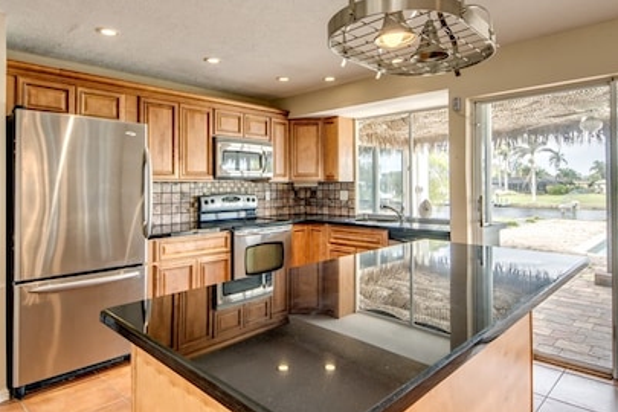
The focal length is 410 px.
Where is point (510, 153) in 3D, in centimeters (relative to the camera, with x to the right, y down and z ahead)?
(162, -44, 338)

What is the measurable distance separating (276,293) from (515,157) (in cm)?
262

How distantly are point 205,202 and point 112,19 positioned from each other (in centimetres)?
215

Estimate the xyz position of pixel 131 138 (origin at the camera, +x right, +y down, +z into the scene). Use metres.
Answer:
(-1.31, -0.51, 2.96)

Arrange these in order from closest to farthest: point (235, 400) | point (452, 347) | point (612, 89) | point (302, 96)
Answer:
1. point (235, 400)
2. point (452, 347)
3. point (612, 89)
4. point (302, 96)

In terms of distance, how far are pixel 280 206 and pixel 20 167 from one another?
320 cm

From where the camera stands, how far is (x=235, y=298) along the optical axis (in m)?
1.51

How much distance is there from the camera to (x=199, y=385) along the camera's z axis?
933 mm

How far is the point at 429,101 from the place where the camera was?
13.9 feet

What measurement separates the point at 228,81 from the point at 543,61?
9.44ft

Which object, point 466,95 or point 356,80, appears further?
point 356,80

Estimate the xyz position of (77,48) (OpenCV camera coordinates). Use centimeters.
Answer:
(-183, -124, 307)

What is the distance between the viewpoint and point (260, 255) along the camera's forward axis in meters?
4.33

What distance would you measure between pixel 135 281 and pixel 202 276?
0.85m

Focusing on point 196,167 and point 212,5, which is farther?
point 196,167

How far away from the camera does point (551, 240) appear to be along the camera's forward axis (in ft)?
10.9

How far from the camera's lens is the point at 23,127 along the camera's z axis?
243cm

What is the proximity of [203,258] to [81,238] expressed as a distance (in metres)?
1.27

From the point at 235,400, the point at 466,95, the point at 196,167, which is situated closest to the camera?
the point at 235,400

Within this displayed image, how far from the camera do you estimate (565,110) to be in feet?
10.2

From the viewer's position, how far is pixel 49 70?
117 inches

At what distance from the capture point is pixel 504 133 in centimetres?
339

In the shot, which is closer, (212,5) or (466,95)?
(212,5)
